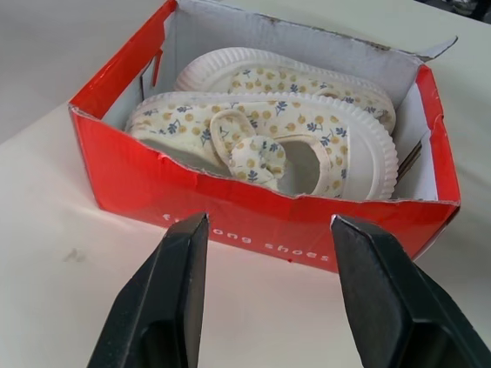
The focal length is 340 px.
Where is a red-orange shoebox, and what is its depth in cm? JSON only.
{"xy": [137, 183], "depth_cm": 18.7}
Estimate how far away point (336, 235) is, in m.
0.100
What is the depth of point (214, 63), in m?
0.242
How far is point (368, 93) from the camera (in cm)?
25.0
